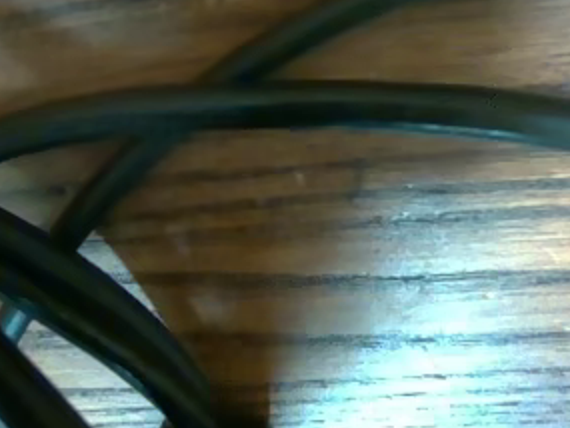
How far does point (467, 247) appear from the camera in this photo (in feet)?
0.26

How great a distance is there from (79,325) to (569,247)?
58mm

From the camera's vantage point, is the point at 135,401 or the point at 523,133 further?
the point at 135,401

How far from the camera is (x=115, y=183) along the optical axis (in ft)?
0.24

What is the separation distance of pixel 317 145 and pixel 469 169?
0.02 metres

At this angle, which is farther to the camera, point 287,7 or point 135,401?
point 135,401

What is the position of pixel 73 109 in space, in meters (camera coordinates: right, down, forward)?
(-0.023, -0.011, 0.069)

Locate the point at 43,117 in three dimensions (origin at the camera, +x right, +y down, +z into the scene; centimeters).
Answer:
(-2.7, -1.1, 7.0)

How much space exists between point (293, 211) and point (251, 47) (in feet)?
0.07

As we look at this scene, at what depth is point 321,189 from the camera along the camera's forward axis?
0.07 metres

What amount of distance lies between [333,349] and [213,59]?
4.2cm

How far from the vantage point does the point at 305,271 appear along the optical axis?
0.08 m

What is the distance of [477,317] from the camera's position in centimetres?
8.3

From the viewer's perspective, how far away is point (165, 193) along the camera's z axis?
0.07 m

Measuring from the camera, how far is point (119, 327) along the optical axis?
0.253 feet

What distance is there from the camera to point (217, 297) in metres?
0.08

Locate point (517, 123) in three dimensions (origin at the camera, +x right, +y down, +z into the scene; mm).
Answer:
(24, -9, 69)

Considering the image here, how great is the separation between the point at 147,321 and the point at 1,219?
2.1 centimetres

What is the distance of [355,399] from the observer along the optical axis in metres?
0.09

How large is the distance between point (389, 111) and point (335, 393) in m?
0.04
